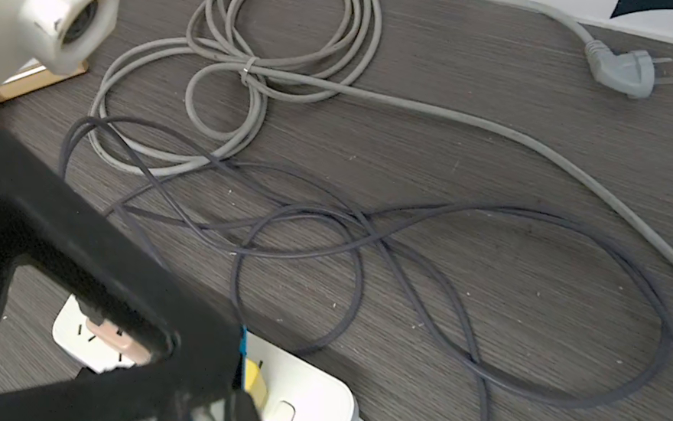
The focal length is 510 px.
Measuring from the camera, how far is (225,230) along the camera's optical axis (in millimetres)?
419

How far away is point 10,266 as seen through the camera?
0.309ft

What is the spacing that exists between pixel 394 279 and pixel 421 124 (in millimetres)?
124

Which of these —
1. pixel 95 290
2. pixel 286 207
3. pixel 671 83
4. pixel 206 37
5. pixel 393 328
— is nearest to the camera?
pixel 95 290

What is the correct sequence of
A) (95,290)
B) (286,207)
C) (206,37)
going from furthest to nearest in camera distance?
1. (206,37)
2. (286,207)
3. (95,290)

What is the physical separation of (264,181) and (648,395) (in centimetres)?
26.9

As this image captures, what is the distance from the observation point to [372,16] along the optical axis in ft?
1.622

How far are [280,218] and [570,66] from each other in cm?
26.0

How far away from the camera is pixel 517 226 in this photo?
40.7 centimetres

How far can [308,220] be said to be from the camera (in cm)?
41.7

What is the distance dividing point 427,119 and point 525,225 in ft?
0.336

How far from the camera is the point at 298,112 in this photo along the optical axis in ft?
1.506

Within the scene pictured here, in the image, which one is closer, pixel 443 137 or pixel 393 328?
pixel 393 328

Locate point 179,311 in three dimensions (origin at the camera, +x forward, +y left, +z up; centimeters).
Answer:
(10.2, 3.2, -1.9)

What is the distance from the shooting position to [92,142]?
0.455 m

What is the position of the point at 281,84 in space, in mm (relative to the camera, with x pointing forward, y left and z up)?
(474, 53, 111)

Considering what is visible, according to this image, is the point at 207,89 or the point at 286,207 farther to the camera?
the point at 207,89

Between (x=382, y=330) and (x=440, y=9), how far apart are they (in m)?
0.281

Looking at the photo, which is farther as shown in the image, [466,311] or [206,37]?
[206,37]

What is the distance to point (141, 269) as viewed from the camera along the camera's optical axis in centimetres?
9.8

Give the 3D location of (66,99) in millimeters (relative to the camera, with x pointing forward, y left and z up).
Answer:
(482, 282, 106)

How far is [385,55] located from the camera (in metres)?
0.477

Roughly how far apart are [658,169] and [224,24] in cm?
37.1
